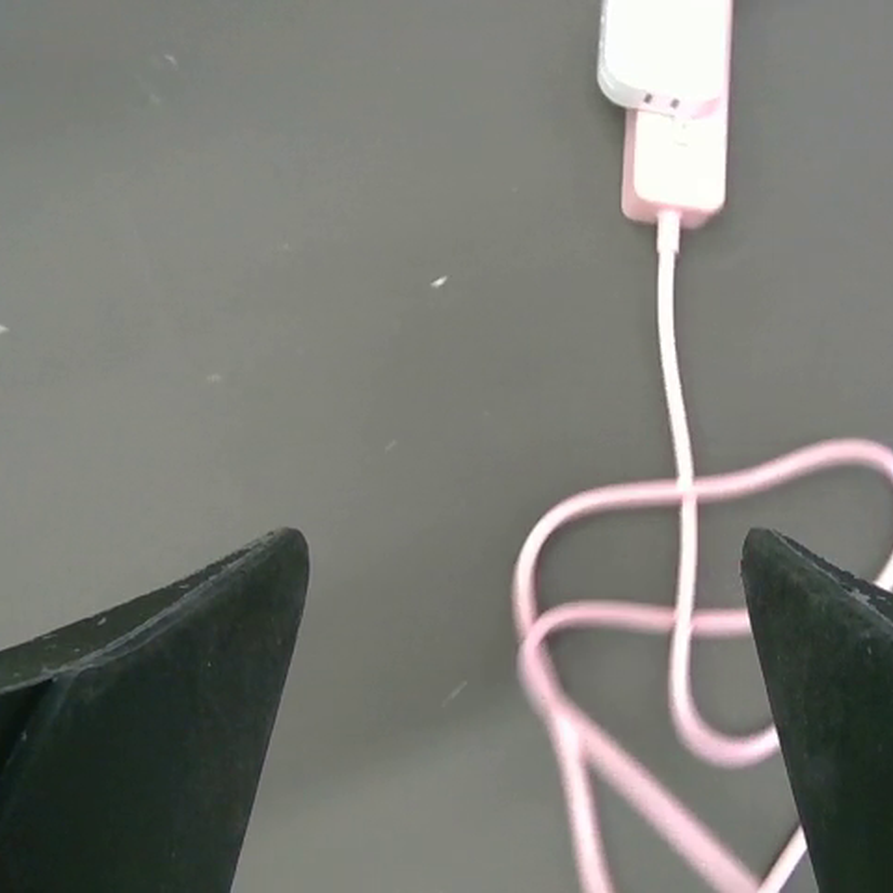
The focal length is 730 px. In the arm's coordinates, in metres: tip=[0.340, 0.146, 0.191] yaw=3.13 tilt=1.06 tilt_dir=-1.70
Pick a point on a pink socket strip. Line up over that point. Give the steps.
Pink socket strip: at (585, 748)
Going straight down, the gripper lands at: (445, 567)
Offset right in the picture ~ 0.062 m
Offset up in the picture ~ -0.078 m
Picture right, in the arm's axes = (cos(yaw), sin(yaw)) = (cos(3.13), sin(3.13)) = (-1.000, 0.012)
Picture up, in the arm's axes = (-sin(yaw), cos(yaw)) = (-0.012, -1.000)
Move = offset right * picture right + offset up * picture up = 0.062 * (-1.000, 0.012) + (-0.078) * (-0.012, -1.000) = (-0.061, 0.079) m
Target = tip + move = (0.340, 0.146) + (-0.061, 0.079) = (0.279, 0.225) m
Length of the move = sqrt((-0.061)**2 + 0.079**2) = 0.100 m
Lined up to begin with (within 0.02 m)? 0.100 >= 0.02, so no
